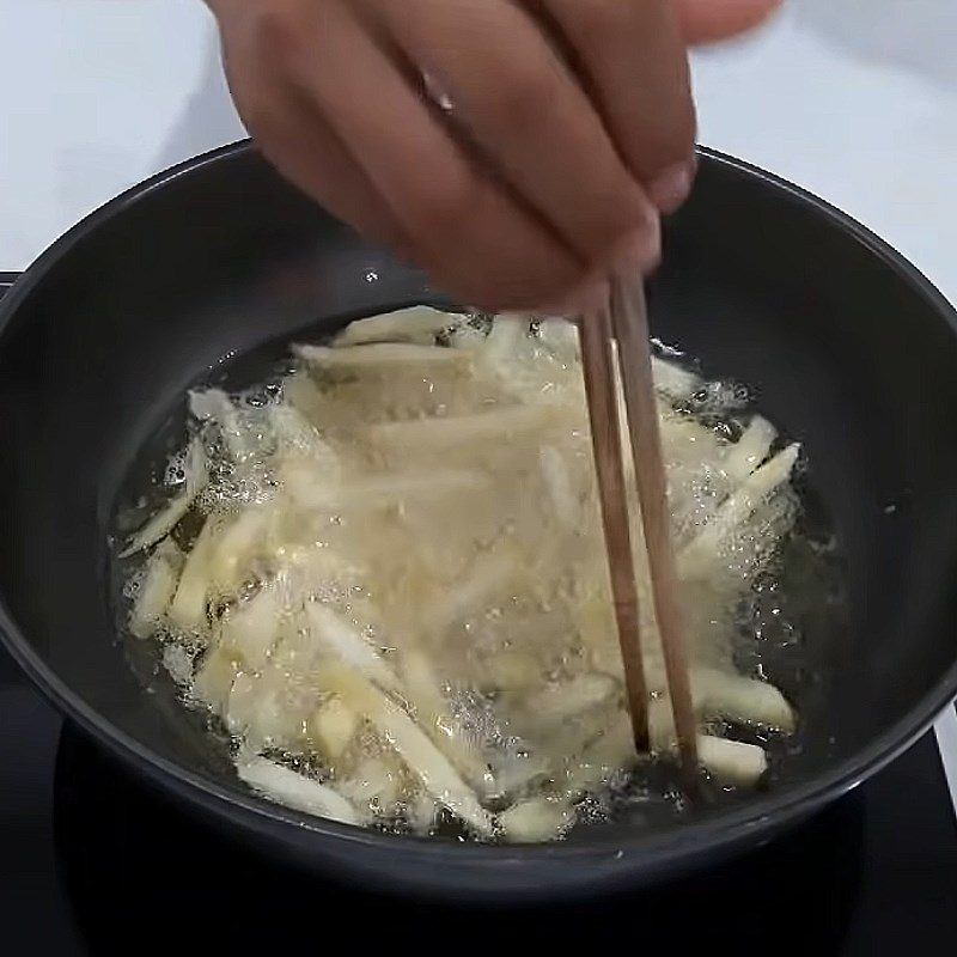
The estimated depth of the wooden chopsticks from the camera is 60.4 centimeters.
